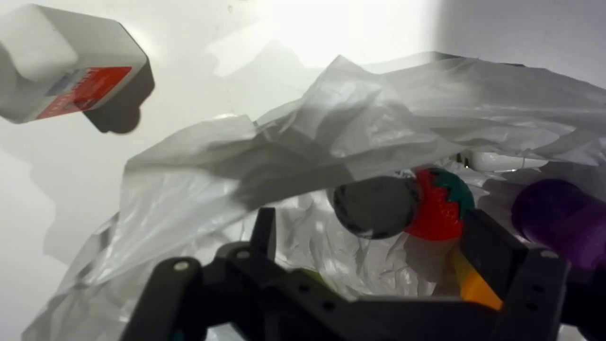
Along the viewing direction, how far away is the spot at (85,73)?
Answer:
0.182 m.
need distance the spot at (322,134) to the spot at (85,73)
Answer:
0.135 m.
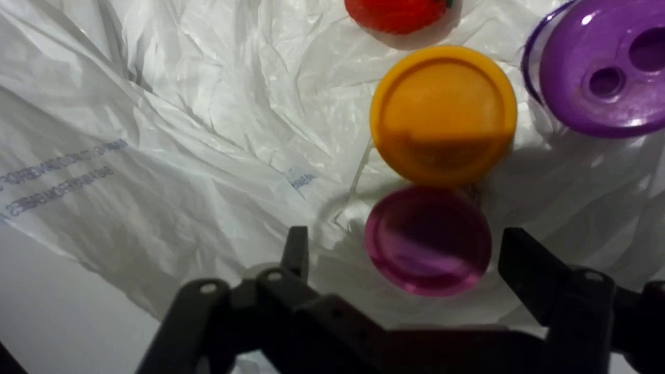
Along the viewing direction, how far away is the spot at (393,89)?
Answer:
0.141 m.
need distance the spot at (239,78) to the spot at (220,215)
Answer:
0.080 m.
